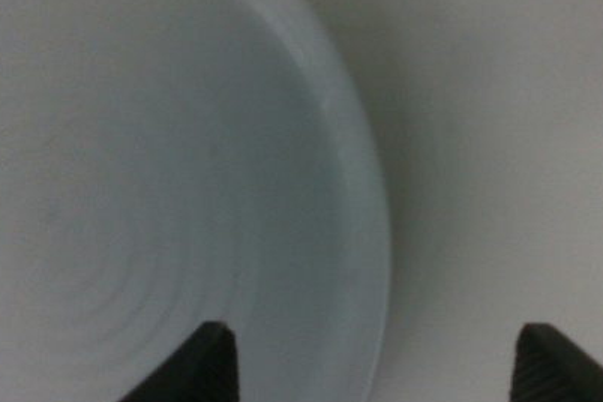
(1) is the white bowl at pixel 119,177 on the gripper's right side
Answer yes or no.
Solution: No.
